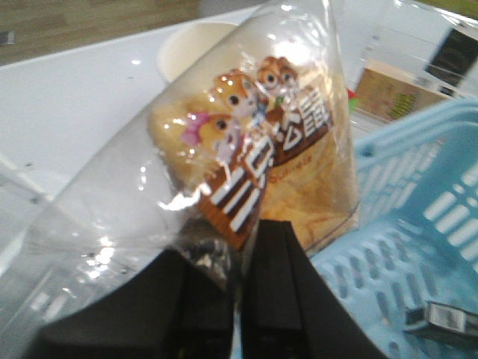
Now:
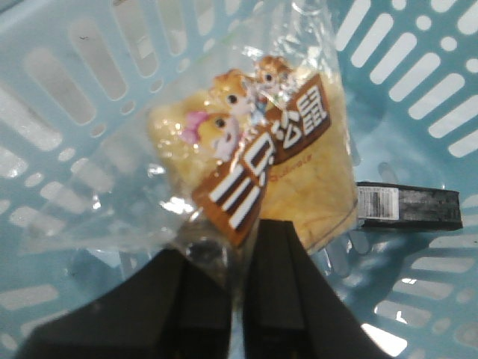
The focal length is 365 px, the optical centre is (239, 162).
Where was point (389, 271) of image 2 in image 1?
out of view
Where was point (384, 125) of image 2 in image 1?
[460, 277]
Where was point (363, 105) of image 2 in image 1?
[446, 260]
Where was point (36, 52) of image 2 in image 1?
hidden
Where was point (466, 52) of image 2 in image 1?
out of view
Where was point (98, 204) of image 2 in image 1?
hidden
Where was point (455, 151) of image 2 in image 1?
out of view
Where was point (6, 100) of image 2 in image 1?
hidden
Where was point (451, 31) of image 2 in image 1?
out of view
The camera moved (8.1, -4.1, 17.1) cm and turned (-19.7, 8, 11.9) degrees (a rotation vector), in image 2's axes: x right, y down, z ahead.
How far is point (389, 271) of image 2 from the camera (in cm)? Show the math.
Match in image 1: out of view, so can't triangulate
Estimated depth ≈ 24.8 cm
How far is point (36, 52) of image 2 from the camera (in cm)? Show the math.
Match in image 1: hidden, so can't triangulate
Estimated depth ≈ 13.2 cm
